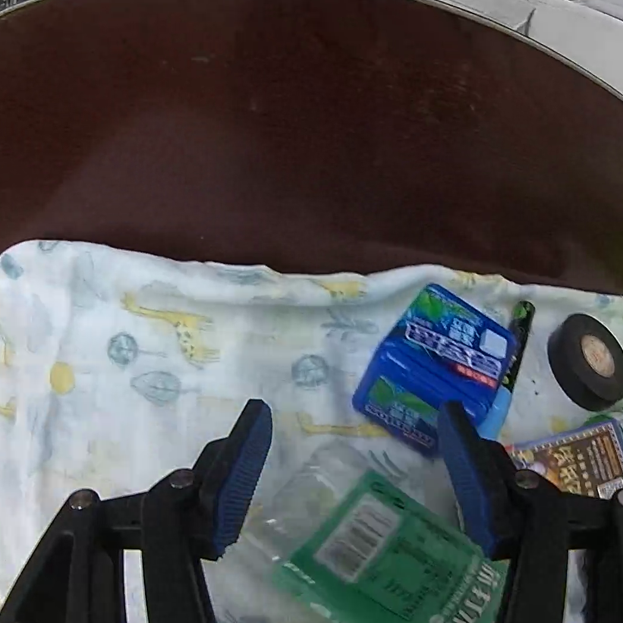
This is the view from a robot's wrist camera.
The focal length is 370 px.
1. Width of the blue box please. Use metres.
Maybe 0.053 metres.
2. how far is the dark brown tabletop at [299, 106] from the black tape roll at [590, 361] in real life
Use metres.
My estimate is 0.244 metres.
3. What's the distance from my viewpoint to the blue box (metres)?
It's 0.148 metres away.
